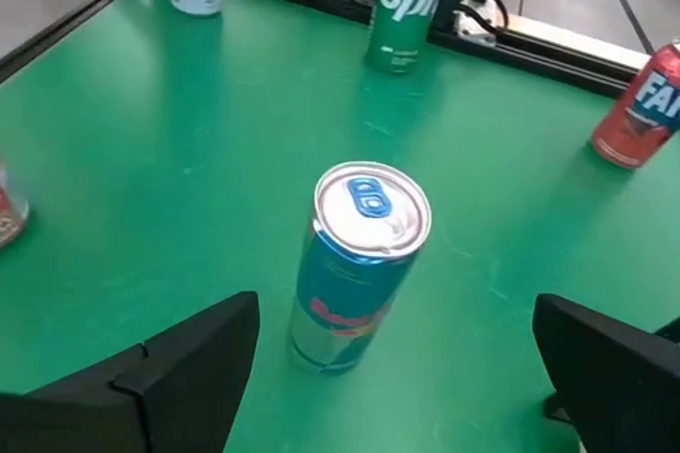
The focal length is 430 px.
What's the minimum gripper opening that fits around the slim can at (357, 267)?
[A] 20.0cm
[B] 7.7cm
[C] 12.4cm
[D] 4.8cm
D
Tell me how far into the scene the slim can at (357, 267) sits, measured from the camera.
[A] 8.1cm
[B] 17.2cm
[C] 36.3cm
B
